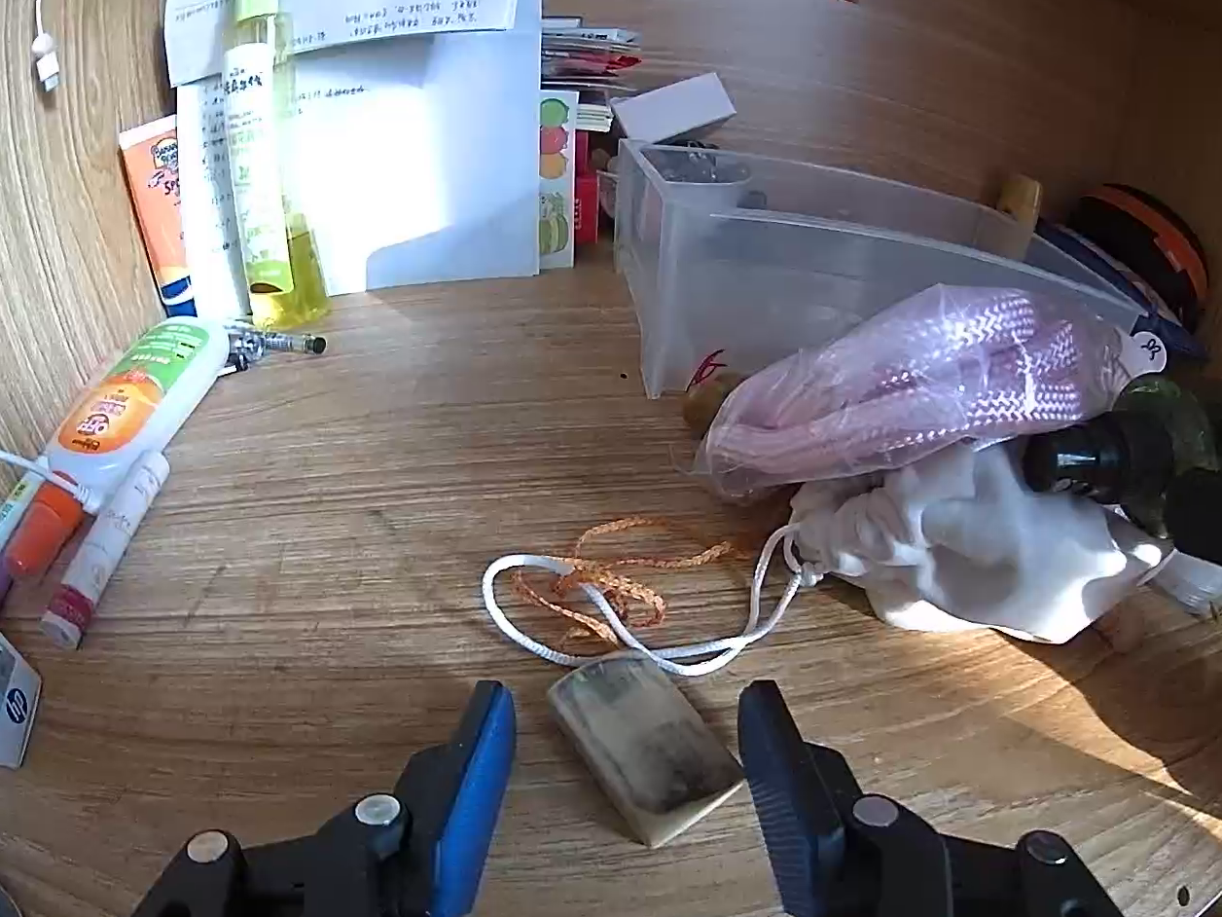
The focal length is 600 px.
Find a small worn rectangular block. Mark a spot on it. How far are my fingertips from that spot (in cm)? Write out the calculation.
Where the fingertips would meet: pixel (628, 705), depth: about 13.1 cm
Small worn rectangular block: pixel (644, 759), depth: about 11.3 cm
Ahead = object depth - fingertip depth = 11.3 - 13.1 = -1.8 cm
Right of the fingertips: about 0.3 cm
Down from the fingertips: about 0.7 cm
Distance = sqrt(ahead^2 + right^2 + down^2) = sqrt((-1.8)^2 + 0.3^2 + 0.7^2) = 2.0 cm
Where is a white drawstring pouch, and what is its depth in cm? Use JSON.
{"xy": [970, 550], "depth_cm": 11.1}
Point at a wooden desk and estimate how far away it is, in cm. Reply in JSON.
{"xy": [338, 550], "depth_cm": 16.2}
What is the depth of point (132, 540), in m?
0.157
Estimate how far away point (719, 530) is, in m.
0.176
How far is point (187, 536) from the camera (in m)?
0.161
